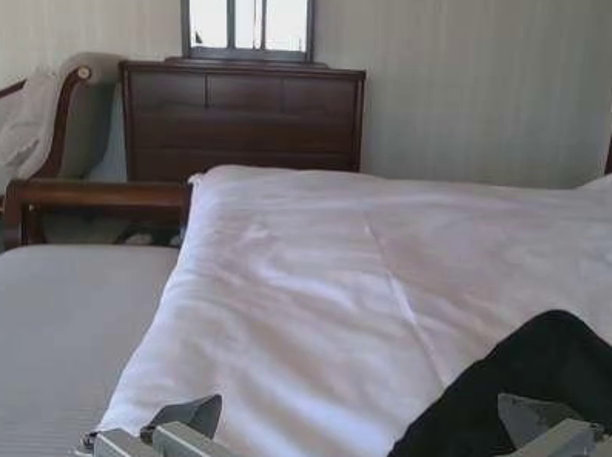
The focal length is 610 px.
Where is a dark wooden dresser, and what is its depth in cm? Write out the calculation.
Position in the image: (196, 114)
Edges: (125, 120), (361, 120)
Span in pixels = 361 - 125 = 236 px
Physical span ~ 112.2 cm
Depth = focal length * physical span / span in pixels = 610 * 112.2 / 236 = 290.0 cm
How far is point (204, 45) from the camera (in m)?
3.183
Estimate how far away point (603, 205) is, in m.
1.416
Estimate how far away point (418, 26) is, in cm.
329.1
